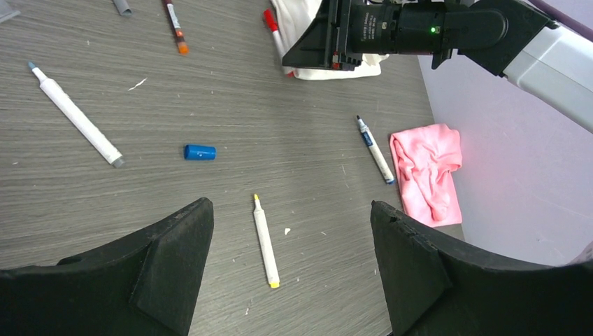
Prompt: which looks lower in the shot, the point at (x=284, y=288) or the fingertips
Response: the point at (x=284, y=288)

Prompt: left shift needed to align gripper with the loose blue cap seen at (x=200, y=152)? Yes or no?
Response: yes

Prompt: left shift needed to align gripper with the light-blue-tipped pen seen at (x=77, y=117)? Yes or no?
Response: yes

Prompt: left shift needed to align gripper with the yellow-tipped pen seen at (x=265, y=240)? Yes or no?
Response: yes

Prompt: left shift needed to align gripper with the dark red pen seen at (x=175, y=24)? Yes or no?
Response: yes

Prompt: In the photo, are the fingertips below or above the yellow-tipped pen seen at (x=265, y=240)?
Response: above

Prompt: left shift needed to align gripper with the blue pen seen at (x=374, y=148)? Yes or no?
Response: no

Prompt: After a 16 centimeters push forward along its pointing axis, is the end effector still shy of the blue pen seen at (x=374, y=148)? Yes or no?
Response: yes

